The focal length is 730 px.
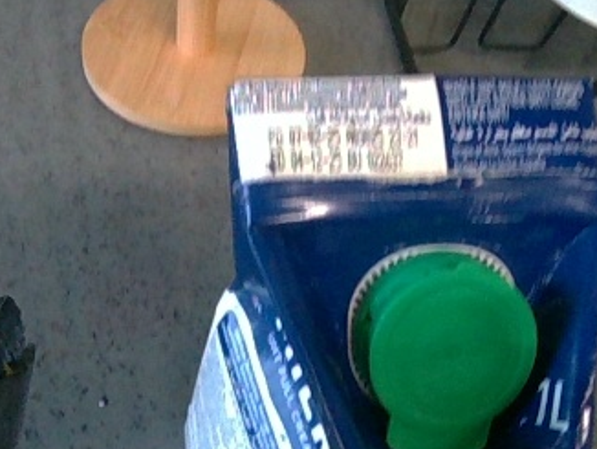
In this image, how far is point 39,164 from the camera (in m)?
0.357

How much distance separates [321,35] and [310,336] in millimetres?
356

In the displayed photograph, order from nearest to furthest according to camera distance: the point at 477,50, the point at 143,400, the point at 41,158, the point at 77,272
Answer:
the point at 143,400 < the point at 77,272 < the point at 41,158 < the point at 477,50

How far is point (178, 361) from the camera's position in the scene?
1.017 ft

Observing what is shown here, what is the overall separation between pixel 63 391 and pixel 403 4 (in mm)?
301

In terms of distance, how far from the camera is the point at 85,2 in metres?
0.435

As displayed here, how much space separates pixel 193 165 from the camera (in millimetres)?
373

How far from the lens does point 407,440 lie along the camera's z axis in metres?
0.126

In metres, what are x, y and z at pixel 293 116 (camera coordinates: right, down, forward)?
(-0.001, -0.019, 0.127)

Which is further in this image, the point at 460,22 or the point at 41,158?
the point at 460,22

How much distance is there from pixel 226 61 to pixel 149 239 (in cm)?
12.1

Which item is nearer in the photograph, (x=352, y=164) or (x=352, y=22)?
(x=352, y=164)

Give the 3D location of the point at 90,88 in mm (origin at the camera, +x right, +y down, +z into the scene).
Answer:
(-115, -75, 394)

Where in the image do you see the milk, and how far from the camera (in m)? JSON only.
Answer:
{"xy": [416, 308], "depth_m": 0.122}

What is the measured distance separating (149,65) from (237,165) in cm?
28.9

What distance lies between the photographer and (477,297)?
0.123 metres

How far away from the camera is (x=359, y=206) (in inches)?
4.83

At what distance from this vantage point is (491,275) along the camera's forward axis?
12.5 cm
